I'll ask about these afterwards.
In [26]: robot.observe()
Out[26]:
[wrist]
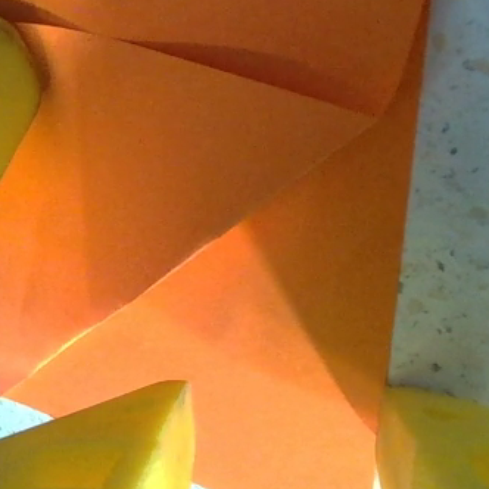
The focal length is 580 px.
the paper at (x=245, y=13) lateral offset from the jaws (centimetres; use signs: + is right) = -0.6
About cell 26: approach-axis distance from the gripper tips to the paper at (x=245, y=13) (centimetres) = 1.4
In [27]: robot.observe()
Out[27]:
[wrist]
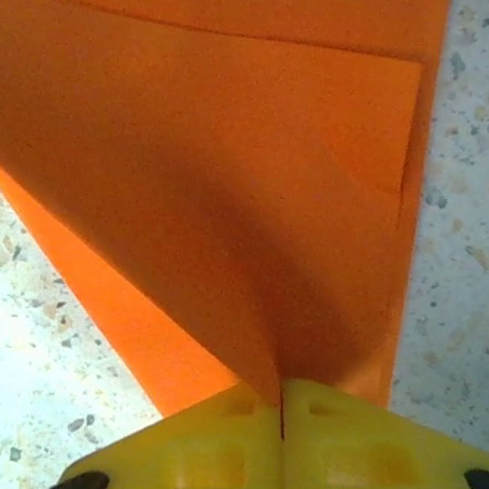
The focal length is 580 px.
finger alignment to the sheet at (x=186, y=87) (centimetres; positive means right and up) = [-1.7, 4.5]
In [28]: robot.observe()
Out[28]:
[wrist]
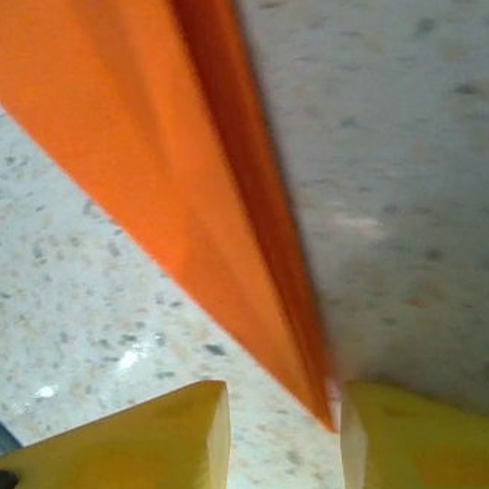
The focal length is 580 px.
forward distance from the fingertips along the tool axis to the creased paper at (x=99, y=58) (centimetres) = 4.6
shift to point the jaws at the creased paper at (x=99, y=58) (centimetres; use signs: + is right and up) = [-3.7, 4.6]
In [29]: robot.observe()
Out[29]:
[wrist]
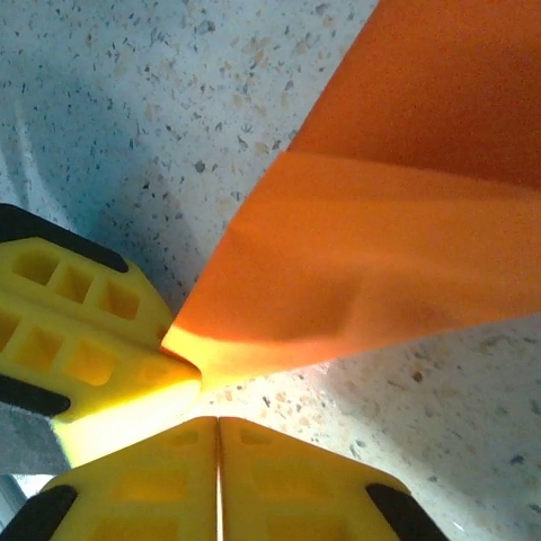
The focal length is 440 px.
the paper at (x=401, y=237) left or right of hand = right
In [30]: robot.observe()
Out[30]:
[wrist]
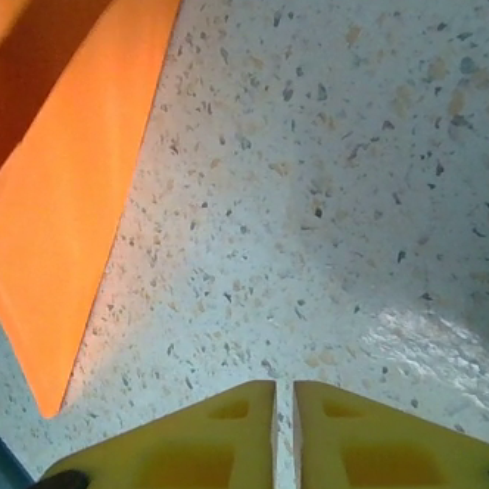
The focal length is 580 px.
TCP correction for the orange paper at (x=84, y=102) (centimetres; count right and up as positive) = [-5.9, 2.1]
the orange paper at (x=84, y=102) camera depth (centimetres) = 17.2
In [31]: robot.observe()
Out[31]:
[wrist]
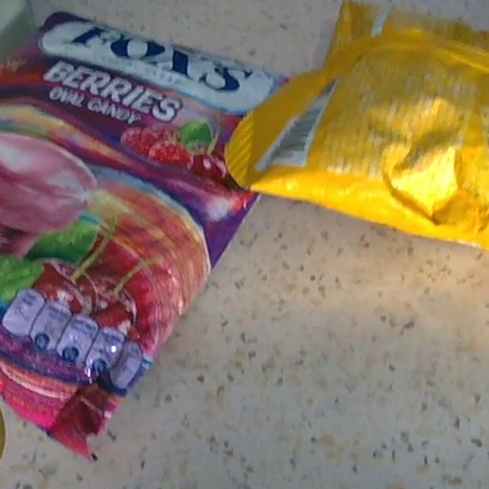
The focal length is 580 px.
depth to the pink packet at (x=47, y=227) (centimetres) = 16.5
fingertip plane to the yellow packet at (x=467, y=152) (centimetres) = 9.2
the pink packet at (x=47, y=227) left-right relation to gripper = left
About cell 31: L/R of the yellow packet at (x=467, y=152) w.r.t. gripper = right
